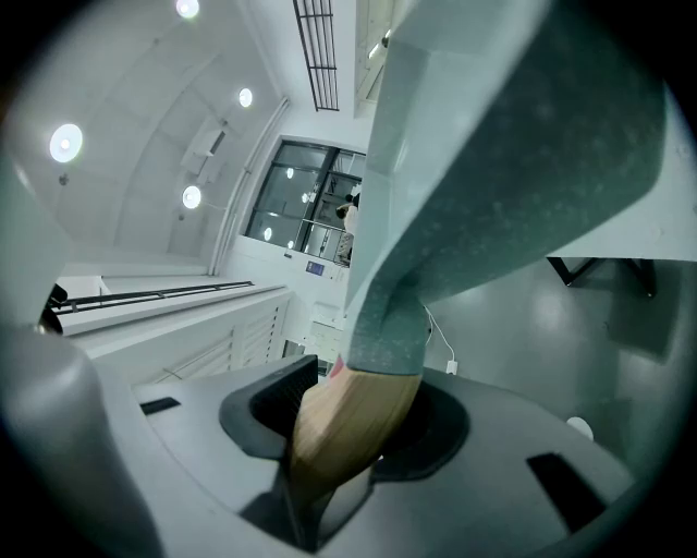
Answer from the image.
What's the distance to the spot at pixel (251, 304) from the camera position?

249.5cm

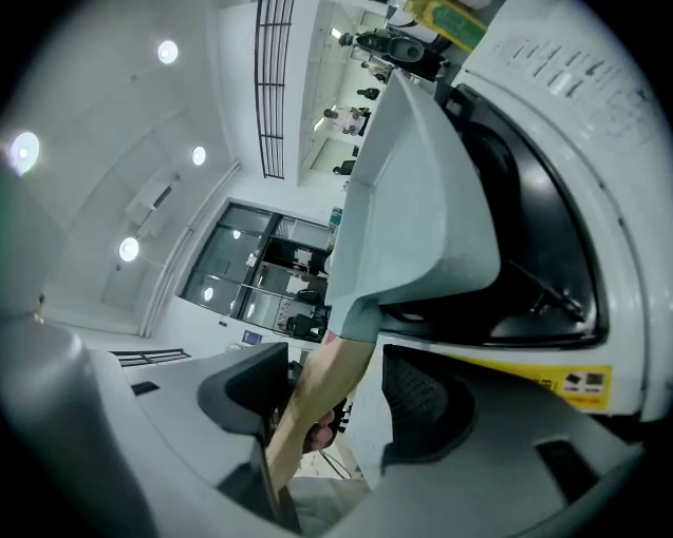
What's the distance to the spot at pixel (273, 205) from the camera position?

450.7cm

